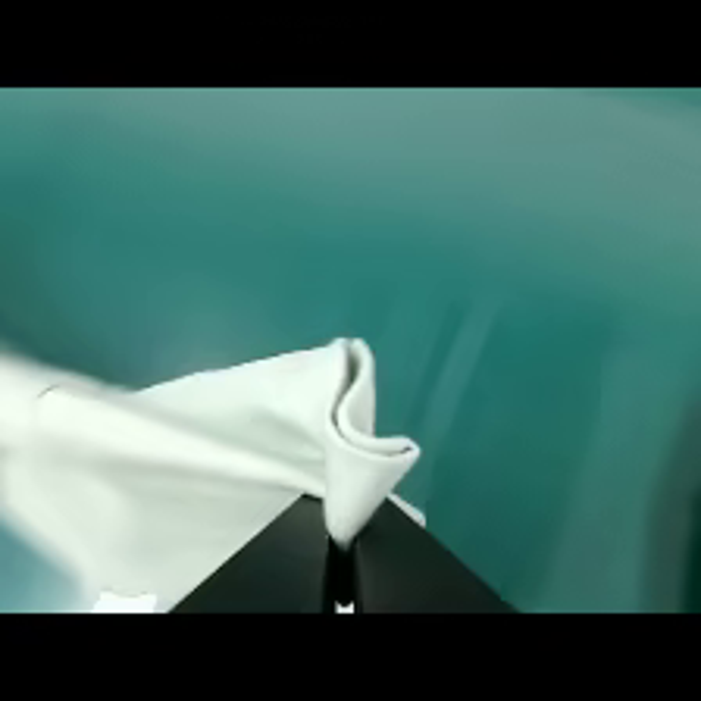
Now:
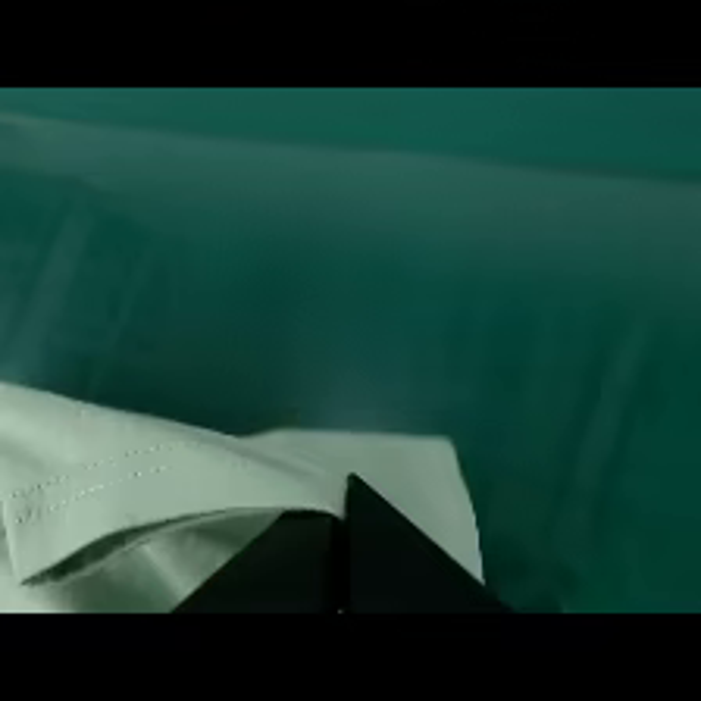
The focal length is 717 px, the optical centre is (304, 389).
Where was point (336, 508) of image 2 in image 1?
on the gripper
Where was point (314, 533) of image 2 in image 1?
on the gripper
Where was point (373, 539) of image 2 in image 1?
on the gripper
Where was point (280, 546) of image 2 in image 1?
on the gripper
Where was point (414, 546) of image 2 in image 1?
on the gripper
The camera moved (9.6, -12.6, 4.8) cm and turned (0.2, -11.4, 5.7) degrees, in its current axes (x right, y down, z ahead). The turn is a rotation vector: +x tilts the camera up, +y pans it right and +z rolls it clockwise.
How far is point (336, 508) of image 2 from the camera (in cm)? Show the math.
In image 1: it moves with the camera, so can't triangulate
Estimated depth ≈ 14.6 cm
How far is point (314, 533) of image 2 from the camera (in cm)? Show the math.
In image 1: it moves with the camera, so can't triangulate
Estimated depth ≈ 13.2 cm
